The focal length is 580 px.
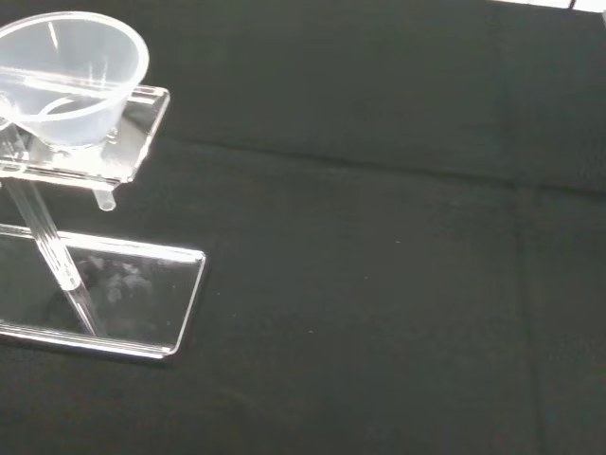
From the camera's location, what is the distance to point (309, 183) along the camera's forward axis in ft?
1.83

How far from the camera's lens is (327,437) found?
40.7 centimetres

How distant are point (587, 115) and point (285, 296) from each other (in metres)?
0.41

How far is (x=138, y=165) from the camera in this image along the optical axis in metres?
0.31

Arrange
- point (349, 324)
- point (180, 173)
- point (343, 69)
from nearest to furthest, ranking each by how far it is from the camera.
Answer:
1. point (349, 324)
2. point (180, 173)
3. point (343, 69)

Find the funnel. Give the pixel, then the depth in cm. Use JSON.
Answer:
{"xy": [71, 64], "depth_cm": 32.8}

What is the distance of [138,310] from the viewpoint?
0.46 meters

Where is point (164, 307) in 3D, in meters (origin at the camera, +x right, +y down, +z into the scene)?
(-0.113, 0.063, 0.462)

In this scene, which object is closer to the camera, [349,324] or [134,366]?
[134,366]

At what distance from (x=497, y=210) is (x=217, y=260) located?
0.27 metres

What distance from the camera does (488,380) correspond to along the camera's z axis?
1.440 ft

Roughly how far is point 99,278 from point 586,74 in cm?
58.5

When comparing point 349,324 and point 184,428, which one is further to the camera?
point 349,324

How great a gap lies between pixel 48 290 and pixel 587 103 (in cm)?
58.4

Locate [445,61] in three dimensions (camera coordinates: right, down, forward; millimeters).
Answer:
(166, -199, 691)

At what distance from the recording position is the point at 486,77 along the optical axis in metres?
0.68

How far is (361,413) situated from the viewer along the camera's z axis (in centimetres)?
41.8

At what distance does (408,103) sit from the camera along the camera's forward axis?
63.9 centimetres
